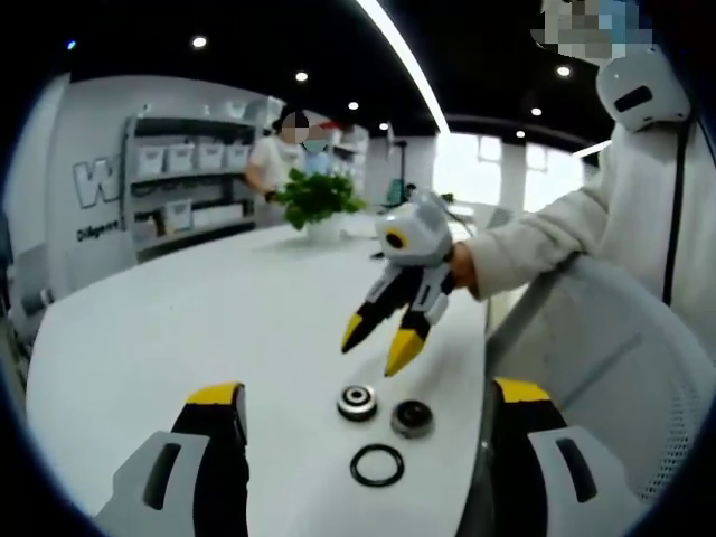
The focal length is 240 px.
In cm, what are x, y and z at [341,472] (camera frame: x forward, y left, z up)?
(15.3, 1.9, -17.1)

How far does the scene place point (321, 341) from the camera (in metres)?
0.343

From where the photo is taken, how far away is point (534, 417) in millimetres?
63

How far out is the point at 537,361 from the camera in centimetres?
22.7

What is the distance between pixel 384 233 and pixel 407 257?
0.039m

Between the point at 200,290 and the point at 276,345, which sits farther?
the point at 200,290

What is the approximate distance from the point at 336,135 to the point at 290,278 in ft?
11.793

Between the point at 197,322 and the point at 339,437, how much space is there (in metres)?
0.337

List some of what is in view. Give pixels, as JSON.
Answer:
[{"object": "loose black rubber ring", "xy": [377, 463]}]

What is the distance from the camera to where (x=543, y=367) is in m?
0.211

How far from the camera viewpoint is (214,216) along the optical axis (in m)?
2.140

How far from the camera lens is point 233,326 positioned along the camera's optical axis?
363 mm

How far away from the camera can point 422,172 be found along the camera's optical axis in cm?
467.8

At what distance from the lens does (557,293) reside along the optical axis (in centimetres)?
24.0

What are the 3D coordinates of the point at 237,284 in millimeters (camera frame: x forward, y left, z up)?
(536, 315, -24)

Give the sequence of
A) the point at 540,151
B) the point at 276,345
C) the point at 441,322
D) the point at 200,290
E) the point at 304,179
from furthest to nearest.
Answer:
the point at 540,151 → the point at 304,179 → the point at 200,290 → the point at 441,322 → the point at 276,345

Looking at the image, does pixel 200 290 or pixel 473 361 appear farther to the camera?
pixel 200 290

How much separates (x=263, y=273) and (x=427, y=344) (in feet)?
1.555
